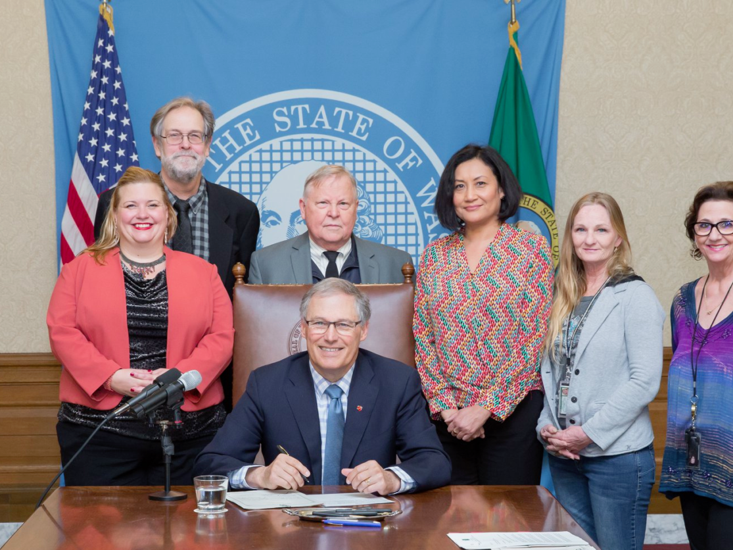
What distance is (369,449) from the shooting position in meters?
2.43

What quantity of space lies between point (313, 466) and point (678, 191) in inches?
112

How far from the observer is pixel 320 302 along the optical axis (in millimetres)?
2438

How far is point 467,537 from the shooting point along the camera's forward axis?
1.76 metres

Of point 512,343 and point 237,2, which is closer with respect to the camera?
point 512,343

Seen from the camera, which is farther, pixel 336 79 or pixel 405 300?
pixel 336 79

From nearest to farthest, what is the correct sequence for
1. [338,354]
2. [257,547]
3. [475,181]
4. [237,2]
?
[257,547], [338,354], [475,181], [237,2]

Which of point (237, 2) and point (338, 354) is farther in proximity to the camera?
point (237, 2)

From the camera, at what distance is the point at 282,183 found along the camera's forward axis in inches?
168

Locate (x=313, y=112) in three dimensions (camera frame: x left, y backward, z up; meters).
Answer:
(0.26, -4.26, 0.80)

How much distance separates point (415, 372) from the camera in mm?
2546

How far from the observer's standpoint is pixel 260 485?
2.19 m

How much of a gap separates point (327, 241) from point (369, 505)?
125cm

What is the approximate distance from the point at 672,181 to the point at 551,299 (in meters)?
1.88

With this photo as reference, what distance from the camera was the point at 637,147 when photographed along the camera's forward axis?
4.42 metres

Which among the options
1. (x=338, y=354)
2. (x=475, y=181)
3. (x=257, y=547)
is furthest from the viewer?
(x=475, y=181)

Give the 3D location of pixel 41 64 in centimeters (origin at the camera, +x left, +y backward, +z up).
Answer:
(160, -423, 103)

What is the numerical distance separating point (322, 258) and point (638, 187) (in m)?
2.06

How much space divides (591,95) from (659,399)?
5.19 ft

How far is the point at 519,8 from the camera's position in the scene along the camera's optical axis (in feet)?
14.1

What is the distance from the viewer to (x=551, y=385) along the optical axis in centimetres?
278

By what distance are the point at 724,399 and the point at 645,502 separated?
439 millimetres

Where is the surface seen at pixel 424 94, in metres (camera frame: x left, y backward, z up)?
(-0.28, -4.26, 0.89)
